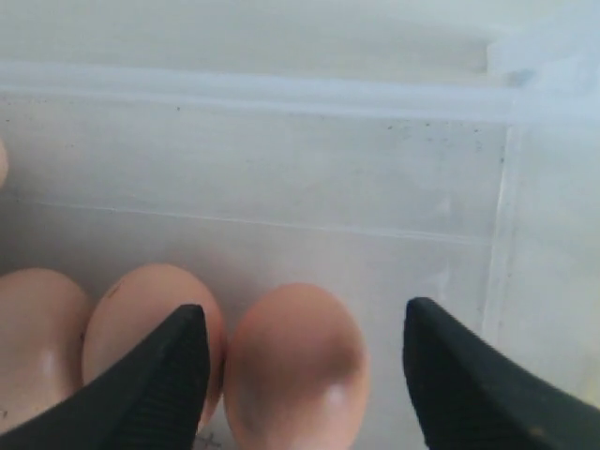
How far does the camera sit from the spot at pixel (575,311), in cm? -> Approximately 15.6 cm.
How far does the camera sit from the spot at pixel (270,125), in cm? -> Approximately 15.3 cm.
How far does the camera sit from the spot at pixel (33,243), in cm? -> Approximately 16.9 cm.
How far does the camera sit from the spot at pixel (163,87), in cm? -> Approximately 15.4 cm.
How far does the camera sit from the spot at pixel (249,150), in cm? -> Approximately 15.5 cm.
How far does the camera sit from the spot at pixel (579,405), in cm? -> Approximately 7.1 cm.
